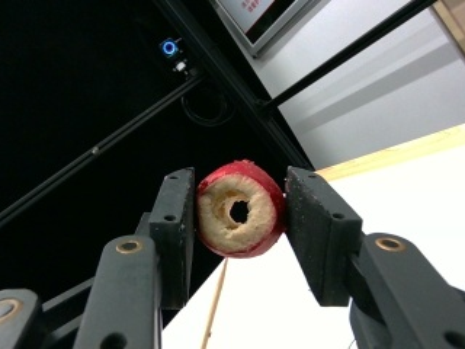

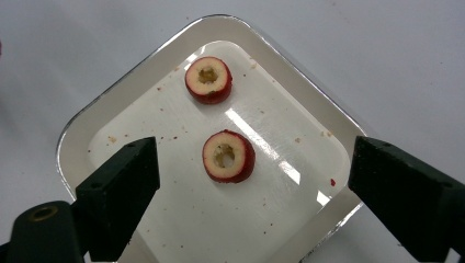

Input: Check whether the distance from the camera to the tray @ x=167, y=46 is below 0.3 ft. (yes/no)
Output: No
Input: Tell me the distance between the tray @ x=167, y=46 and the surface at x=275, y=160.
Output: 0.3 ft
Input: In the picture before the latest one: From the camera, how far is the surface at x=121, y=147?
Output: 4.2 ft
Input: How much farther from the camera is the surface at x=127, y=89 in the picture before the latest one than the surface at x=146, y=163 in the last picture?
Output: 4.1 ft
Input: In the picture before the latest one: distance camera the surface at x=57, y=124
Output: 3.9 ft
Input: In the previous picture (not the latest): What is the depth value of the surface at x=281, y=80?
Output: 5.5 ft
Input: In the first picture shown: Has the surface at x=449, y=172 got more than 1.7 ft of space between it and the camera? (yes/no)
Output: No
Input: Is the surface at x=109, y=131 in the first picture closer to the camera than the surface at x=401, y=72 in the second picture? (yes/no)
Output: No
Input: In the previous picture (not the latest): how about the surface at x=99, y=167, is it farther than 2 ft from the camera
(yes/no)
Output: Yes
